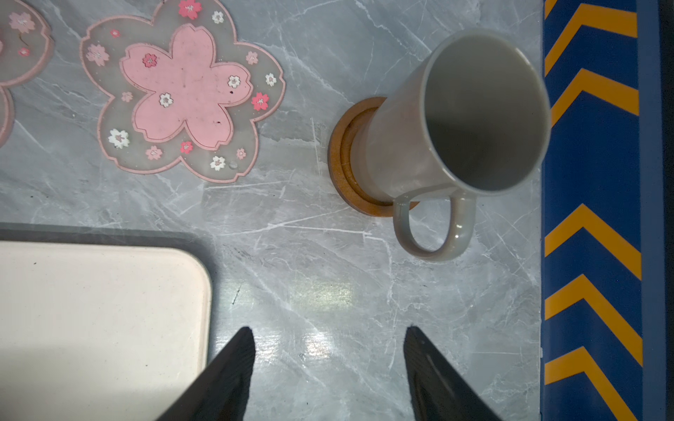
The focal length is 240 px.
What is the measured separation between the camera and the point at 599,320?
0.279m

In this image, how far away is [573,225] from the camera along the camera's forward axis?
1.009 feet

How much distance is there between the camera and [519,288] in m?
0.272

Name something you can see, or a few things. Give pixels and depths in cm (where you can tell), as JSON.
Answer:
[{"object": "tall grey cup", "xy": [455, 120]}, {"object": "brown wooden coaster", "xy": [342, 160], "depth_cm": 22.0}]

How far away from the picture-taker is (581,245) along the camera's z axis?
0.298 metres

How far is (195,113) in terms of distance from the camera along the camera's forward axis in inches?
7.91

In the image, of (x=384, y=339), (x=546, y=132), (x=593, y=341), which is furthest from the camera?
(x=593, y=341)

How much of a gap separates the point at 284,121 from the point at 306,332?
183mm

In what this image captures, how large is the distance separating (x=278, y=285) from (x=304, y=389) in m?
0.093

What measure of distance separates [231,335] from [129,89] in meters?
0.208

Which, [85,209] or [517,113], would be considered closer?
[517,113]

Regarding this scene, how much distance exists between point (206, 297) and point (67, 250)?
0.344ft

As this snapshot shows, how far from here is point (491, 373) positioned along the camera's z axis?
260 millimetres

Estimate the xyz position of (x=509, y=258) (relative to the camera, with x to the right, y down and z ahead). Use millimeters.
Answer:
(206, 58, 270)

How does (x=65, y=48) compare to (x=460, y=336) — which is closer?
(x=65, y=48)

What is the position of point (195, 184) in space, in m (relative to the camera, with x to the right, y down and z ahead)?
(-0.113, -0.016, 0.201)

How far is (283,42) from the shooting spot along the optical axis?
0.724 ft

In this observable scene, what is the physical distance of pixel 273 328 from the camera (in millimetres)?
211
